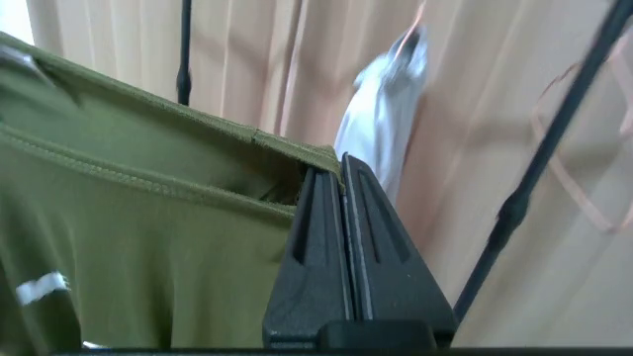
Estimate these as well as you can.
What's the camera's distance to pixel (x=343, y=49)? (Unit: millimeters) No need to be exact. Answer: 832 mm
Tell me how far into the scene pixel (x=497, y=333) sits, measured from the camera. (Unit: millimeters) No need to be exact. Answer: 904 mm
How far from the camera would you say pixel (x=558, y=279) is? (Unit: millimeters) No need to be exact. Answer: 778 mm
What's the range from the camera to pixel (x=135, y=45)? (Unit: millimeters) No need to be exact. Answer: 1117 mm
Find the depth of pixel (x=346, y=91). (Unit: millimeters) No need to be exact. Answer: 875 mm
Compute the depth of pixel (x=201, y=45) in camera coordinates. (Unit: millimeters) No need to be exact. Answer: 990 mm
